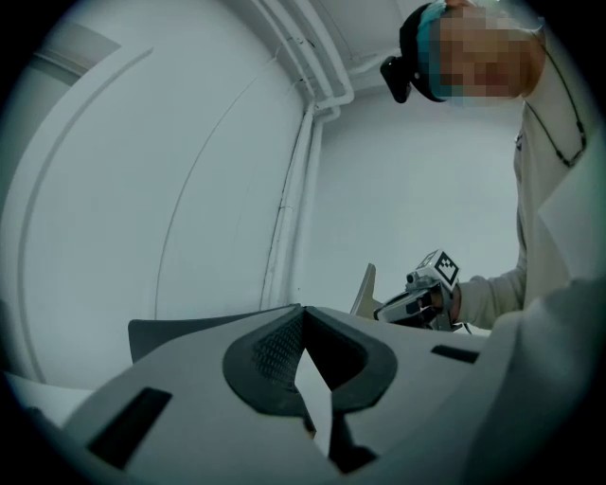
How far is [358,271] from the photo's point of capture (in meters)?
0.981

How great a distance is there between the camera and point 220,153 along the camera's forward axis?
507mm

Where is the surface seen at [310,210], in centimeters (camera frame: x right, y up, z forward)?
(4.1, 21.6, 101.7)

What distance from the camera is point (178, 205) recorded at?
1.283ft

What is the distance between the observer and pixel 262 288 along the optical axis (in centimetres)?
75.4

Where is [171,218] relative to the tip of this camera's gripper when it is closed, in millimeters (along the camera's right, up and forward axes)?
(-452, 128, 264)

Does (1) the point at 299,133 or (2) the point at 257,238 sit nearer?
(2) the point at 257,238

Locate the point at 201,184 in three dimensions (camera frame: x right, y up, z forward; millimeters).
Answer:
(-394, 215, 456)

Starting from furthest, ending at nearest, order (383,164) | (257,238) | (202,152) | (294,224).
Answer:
(383,164), (294,224), (257,238), (202,152)

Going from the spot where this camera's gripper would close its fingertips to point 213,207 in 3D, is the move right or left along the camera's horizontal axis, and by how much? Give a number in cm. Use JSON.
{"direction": "left", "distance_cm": 37.3}

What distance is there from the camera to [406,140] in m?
1.041

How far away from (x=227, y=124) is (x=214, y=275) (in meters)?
0.683

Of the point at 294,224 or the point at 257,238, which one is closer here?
the point at 257,238

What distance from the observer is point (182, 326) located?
295 mm

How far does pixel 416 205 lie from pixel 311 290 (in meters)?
1.042

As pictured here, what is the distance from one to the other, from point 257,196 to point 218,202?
0.224 meters

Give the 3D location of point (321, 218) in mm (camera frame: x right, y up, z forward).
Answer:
(145, 191, 1204)

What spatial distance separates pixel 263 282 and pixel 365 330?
0.768 metres

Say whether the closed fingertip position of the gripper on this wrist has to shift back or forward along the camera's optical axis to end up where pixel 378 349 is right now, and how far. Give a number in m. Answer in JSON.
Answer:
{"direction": "back", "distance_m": 0.064}

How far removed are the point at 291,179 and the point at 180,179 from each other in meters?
0.625

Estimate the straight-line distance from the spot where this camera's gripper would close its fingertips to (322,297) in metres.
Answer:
1.004

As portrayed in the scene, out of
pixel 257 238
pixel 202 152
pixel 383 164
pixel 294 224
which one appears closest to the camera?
pixel 202 152

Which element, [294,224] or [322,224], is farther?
[322,224]

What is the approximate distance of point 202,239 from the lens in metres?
0.476

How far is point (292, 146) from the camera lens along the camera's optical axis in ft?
3.158

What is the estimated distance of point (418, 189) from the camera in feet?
3.031

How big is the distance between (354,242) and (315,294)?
49.0cm
